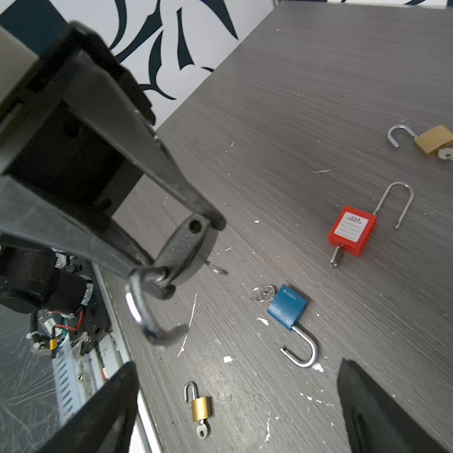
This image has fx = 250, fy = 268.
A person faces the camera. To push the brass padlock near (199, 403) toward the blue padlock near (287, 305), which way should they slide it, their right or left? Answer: left
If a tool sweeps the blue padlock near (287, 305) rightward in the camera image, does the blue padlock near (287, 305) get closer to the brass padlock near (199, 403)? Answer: no
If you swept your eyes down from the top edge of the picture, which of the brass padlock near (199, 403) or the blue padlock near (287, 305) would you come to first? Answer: the blue padlock
